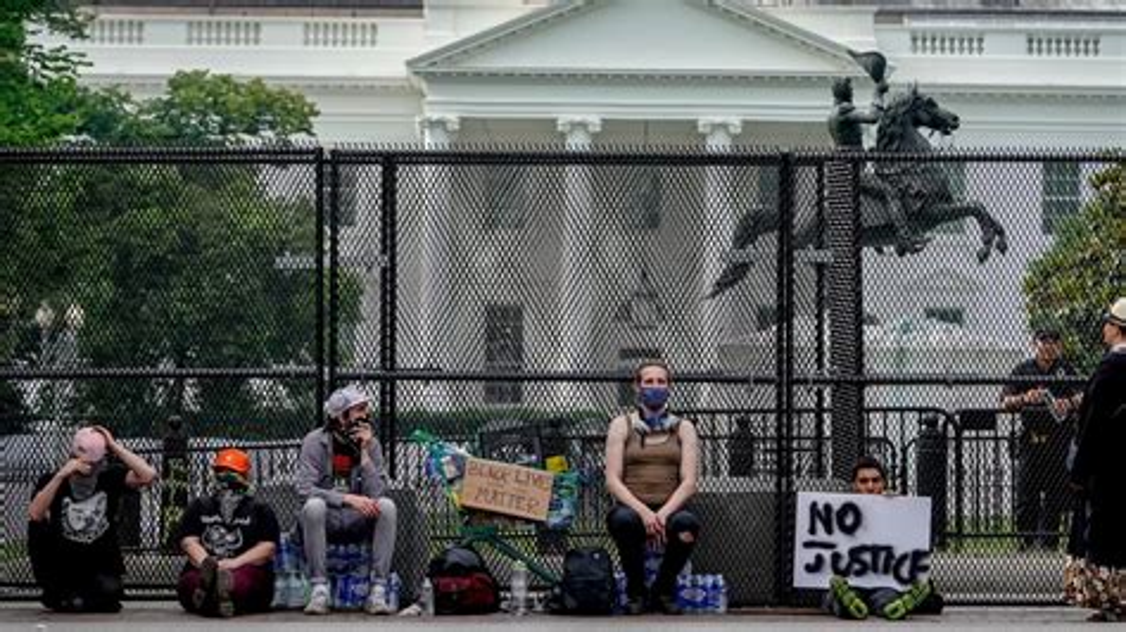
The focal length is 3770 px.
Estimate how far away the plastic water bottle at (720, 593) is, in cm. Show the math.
Endpoints: (719, 574), (719, 613)
Real size ≈ 22.5 cm
Apparent size = 613 − 574 = 39 px
Distance = focal length × real size ÷ apparent size = 3770 × 22.5 ÷ 39 = 2175.0 cm
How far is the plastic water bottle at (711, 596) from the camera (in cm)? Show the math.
Endpoints: (711, 573), (715, 613)
Real size ≈ 22.6 cm
Apparent size = √((715 − 711)² + (613 − 573)²) = 40 px
Distance = focal length × real size ÷ apparent size = 3770 × 22.6 ÷ 40 = 2130.1 cm
